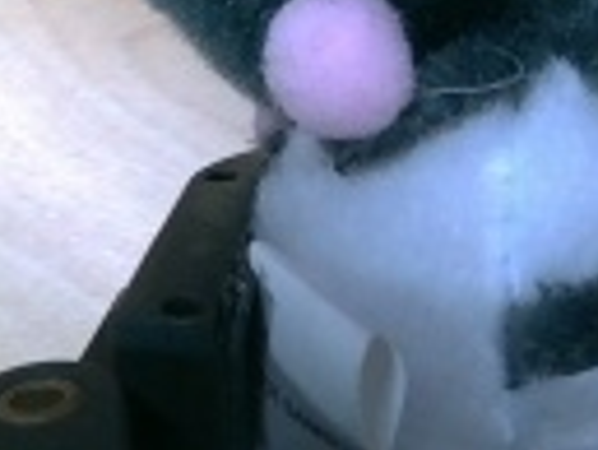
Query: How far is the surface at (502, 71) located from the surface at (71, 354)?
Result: around 153 mm
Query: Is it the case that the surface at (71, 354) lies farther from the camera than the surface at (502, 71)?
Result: yep
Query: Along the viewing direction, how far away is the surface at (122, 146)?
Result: around 194 mm
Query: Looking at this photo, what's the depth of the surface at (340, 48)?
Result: around 61 mm
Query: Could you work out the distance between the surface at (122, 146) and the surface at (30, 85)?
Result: around 22 mm
